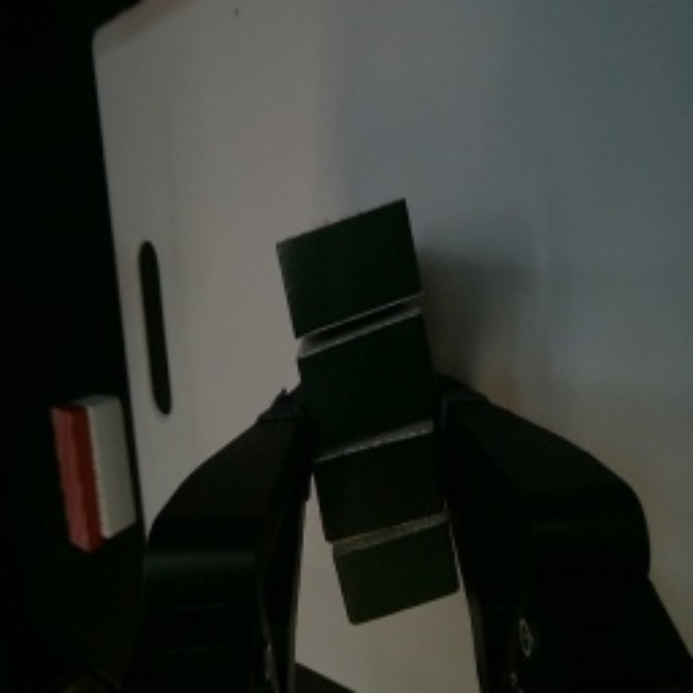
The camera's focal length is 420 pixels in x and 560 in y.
Let me know the depth of the point at (588,171). A rough figure will do.
Answer: 5 inches.
Let me know the depth of the sushi roll @ (353,285). A rough figure will do.
Answer: 4 inches.
Let me know the depth of the point at (282,106). A rough figure will do.
Answer: 8 inches.
Let me know the depth of the point at (672,472). A rough figure will do.
Answer: 5 inches.
Let me know the depth of the point at (407,147). A rough figure will do.
Answer: 7 inches.
Let me know the depth of the point at (393,410). A rough figure will do.
Answer: 5 inches.
